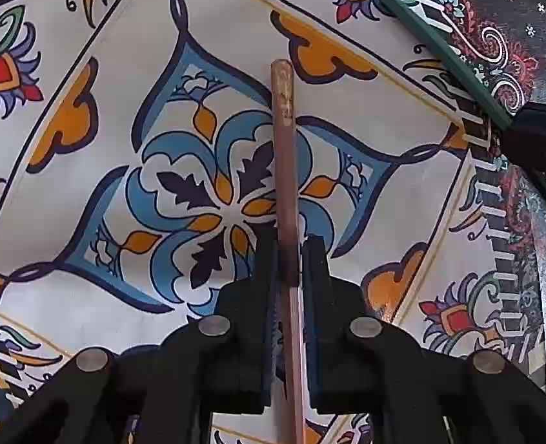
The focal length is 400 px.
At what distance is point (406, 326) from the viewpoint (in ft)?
0.470

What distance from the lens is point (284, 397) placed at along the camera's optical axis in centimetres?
13.7

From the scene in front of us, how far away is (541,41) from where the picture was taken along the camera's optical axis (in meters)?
0.149

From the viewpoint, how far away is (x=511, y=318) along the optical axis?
153 mm

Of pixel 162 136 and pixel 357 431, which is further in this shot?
pixel 357 431

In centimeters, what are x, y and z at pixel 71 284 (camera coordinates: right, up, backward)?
(-6.8, -2.3, -12.1)

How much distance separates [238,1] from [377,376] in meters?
0.123

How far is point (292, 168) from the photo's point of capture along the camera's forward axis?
126 millimetres

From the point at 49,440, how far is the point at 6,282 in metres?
0.083

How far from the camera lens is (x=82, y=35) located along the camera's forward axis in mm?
114

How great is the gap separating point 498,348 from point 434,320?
4.3 centimetres

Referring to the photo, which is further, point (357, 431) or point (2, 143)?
point (357, 431)

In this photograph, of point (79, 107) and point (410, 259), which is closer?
point (79, 107)

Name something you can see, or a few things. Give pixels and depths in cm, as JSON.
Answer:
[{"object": "pink chopstick", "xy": [283, 134], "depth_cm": 12.5}]

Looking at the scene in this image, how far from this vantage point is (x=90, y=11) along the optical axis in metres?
0.114

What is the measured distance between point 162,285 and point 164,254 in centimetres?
1.0

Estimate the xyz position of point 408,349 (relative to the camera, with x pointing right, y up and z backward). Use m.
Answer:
(0.026, -0.026, -0.072)

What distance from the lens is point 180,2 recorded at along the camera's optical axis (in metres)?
0.120
